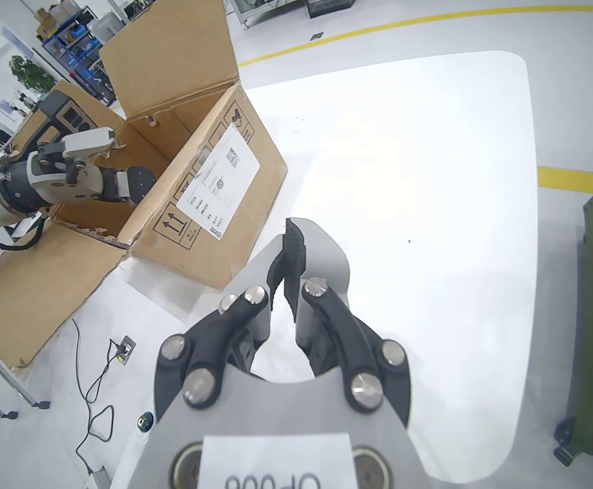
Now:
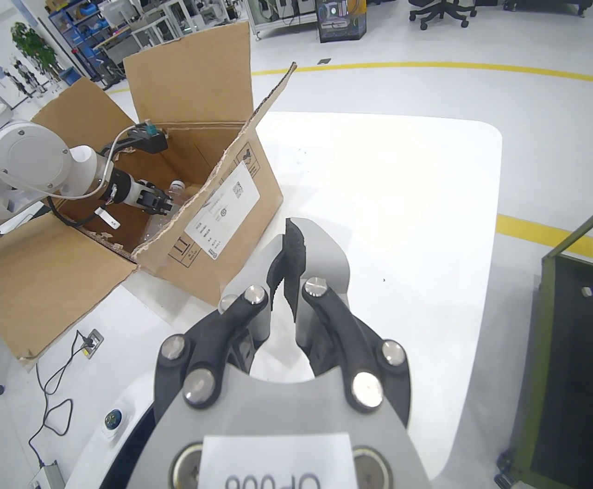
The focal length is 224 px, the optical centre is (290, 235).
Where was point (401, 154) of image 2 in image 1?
[414, 100]
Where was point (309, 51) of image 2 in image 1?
[300, 29]
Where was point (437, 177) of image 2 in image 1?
[459, 117]
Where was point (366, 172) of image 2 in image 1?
[376, 127]
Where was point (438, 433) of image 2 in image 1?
[501, 411]
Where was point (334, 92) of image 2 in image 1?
[332, 66]
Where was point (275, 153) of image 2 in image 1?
[273, 126]
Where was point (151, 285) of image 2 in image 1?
[162, 282]
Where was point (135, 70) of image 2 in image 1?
[111, 60]
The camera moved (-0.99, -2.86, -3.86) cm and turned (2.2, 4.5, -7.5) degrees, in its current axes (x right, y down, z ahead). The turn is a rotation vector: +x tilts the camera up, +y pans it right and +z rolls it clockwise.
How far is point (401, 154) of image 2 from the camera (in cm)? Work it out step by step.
Match in image 1: (414, 100)
Lens distortion: too large to triangulate
Depth ≈ 41.9 cm
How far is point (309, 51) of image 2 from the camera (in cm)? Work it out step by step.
Match in image 1: (300, 29)
Lens distortion: too large to triangulate
Depth ≈ 236.6 cm
